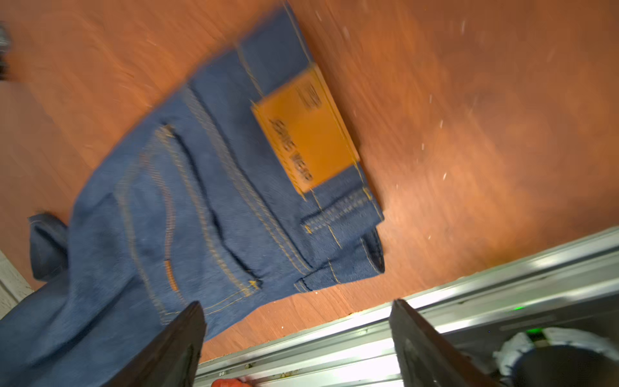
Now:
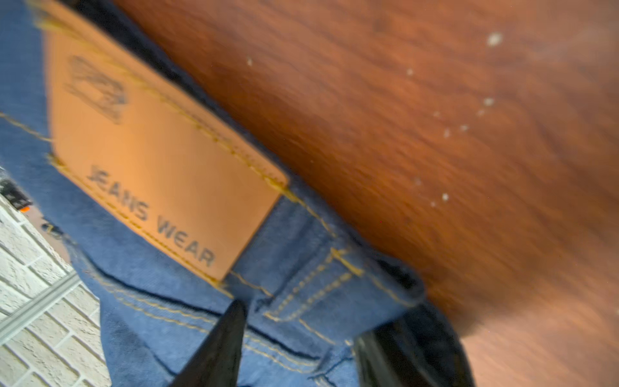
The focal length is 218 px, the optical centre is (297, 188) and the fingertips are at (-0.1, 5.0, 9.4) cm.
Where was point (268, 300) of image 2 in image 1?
[319, 211]
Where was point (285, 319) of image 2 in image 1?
[321, 225]
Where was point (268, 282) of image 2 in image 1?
[323, 201]
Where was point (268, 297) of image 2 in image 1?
[319, 209]
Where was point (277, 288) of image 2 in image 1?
[327, 205]
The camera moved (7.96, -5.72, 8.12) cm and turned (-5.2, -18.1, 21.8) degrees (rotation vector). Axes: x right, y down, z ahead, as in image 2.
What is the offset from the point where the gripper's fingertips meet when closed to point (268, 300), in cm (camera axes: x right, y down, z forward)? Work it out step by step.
Match in image 1: (319, 211)
Lens distortion: small
Corrected for the turn = (319, 211) rotated by (5.2, 18.1, -21.8) degrees = (395, 168)
Parallax in y = 168 - 300 = -132 px
Pixels from centre = 168 - 188 = -20 px
Depth = (focal length · move down - pixels from centre · move ahead) / parallax = (218 · (-5.72) - (-20) · 8.12) / (-132) = (-1246.96 - (-162.4)) / (-132) = -1084.56 / (-132) = 8.2 cm
Right of the camera ≈ -1.1 cm
Down from the camera ≈ 4.0 cm
From the fingertips = (right, down, depth) - fingertips = (-1.1, 4.0, 8.2) - (-0.1, 5.0, 9.4) = (-1.0, -1.0, -1.2) cm
Is that point where the fingertips would close? maybe
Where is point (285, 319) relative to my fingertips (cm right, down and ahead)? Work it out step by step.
Match in image 1: (321, 225)
Lens distortion: small
Corrected for the turn = (321, 225) rotated by (5.2, 18.1, -21.8) degrees = (403, 181)
Parallax in y = 181 - 319 = -138 px
Pixels from centre = 181 - 188 = -7 px
Depth = (focal length · move down - pixels from centre · move ahead) / parallax = (218 · (-5.72) - (-7) · 8.12) / (-138) = (-1246.96 - (-56.84)) / (-138) = -1190.12 / (-138) = 8.6 cm
Right of the camera ≈ -0.5 cm
Down from the camera ≈ 4.8 cm
From the fingertips = (right, down, depth) - fingertips = (-0.5, 4.8, 8.6) - (-0.1, 5.0, 9.4) = (-0.4, -0.2, -0.8) cm
Is that point where the fingertips would close? yes
